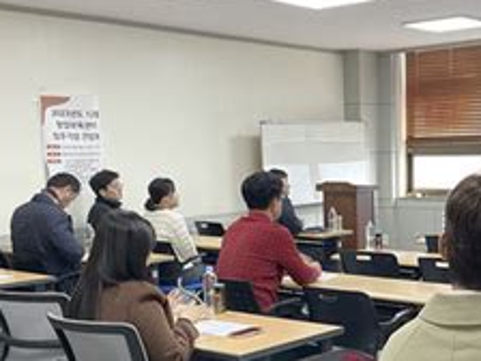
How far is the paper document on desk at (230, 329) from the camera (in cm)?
305.7
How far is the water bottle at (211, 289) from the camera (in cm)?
338.7
